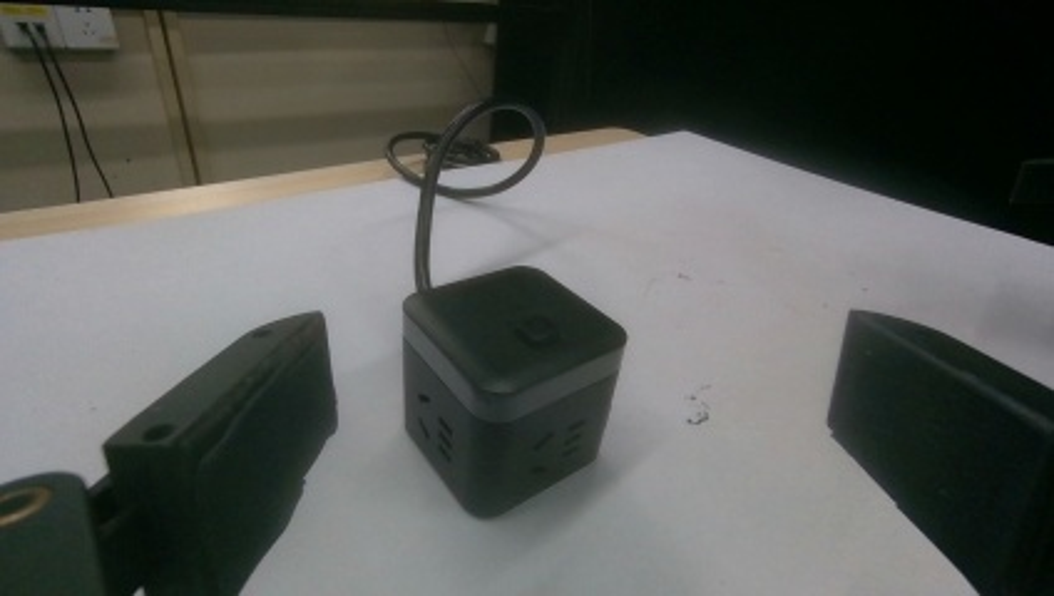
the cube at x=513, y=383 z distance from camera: 15 cm
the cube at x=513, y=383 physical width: 7 cm
